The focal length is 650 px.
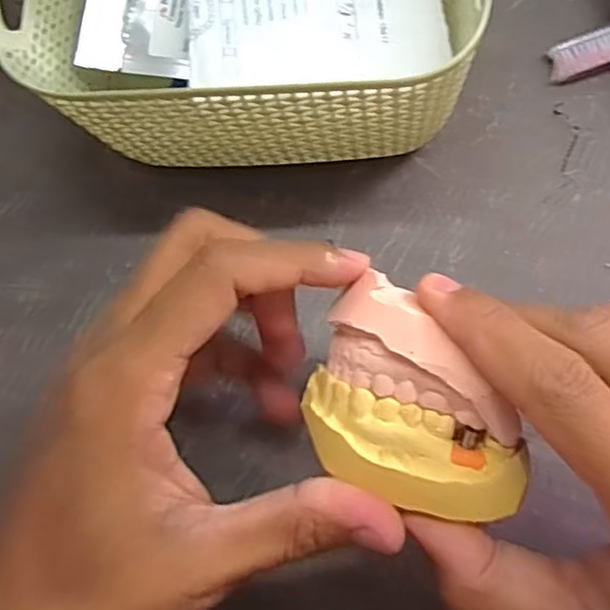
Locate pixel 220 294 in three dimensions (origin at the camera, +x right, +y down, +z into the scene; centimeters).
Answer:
(-2.1, -0.5, 18.0)

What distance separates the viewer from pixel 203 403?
271 mm

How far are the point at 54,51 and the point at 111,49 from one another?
0.021 metres

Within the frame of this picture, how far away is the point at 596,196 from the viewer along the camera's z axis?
0.259 meters

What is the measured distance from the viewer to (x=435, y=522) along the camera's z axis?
0.187 metres

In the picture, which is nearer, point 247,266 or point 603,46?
point 247,266

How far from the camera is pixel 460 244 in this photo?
0.266 meters

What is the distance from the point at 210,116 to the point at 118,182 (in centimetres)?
9.0

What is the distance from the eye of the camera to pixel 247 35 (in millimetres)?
241

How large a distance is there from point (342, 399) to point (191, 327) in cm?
4.6

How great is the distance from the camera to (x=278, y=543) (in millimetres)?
190

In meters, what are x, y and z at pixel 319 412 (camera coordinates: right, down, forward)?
(0.006, 0.028, 0.196)

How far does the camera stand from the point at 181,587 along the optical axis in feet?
0.627

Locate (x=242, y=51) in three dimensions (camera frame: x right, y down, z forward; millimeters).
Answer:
(-24, -99, 239)

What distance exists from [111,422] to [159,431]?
0.041ft

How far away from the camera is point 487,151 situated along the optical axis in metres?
0.269

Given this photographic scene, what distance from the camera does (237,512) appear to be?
196 mm

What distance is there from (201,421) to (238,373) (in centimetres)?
3.9

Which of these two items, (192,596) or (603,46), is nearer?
(192,596)

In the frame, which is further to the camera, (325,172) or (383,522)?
(325,172)
